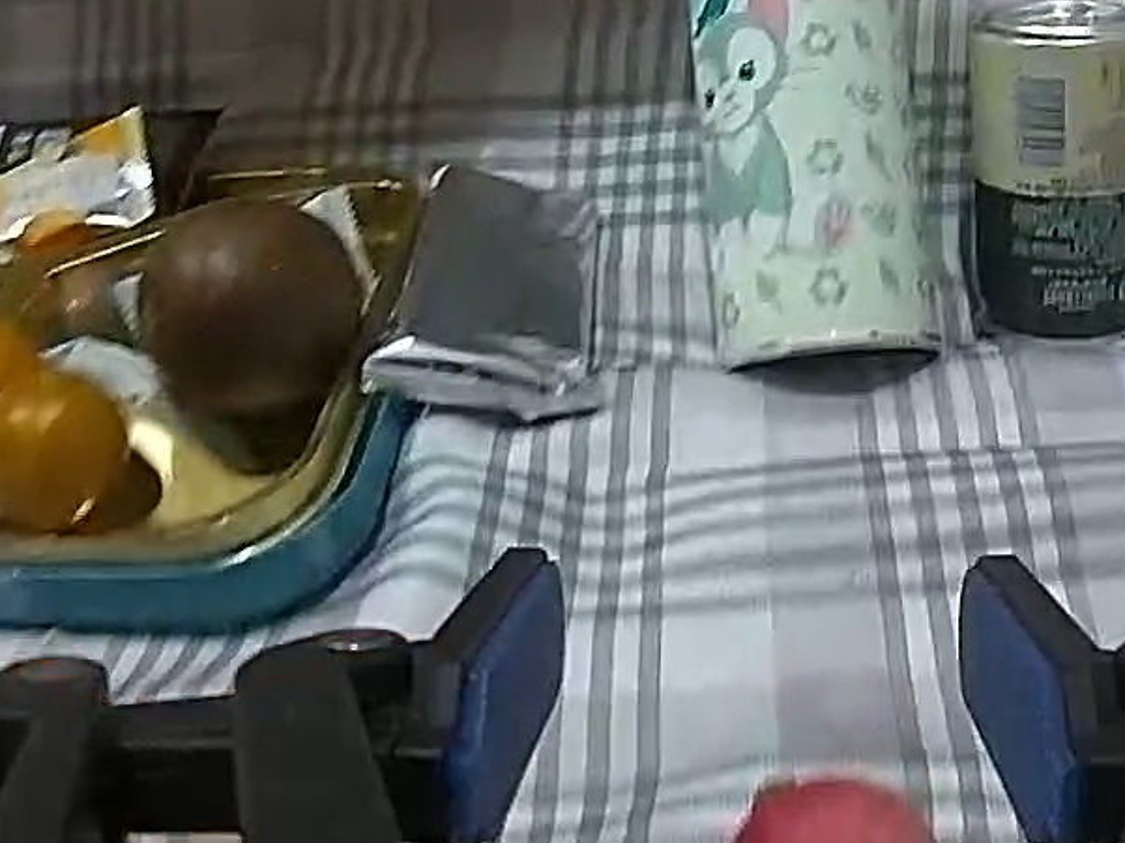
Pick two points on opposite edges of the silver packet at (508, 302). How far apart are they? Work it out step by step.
True span ≈ 5.8 cm
Edge pixels: (406, 274), (594, 326)
Span in pixels = √((594 − 406)² + (326 − 274)²) = 195 px
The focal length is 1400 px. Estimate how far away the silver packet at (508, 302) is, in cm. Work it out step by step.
Distance from the camera = focal length × true span ÷ span in pixels = 1400 × 5.8 ÷ 195 = 41.6 cm
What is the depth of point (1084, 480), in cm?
34.4
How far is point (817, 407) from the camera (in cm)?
38.5
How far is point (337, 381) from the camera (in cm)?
36.2
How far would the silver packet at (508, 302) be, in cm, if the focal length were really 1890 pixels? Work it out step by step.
Distance from the camera = focal length × true span ÷ span in pixels = 1890 × 5.8 ÷ 195 = 56.2 cm
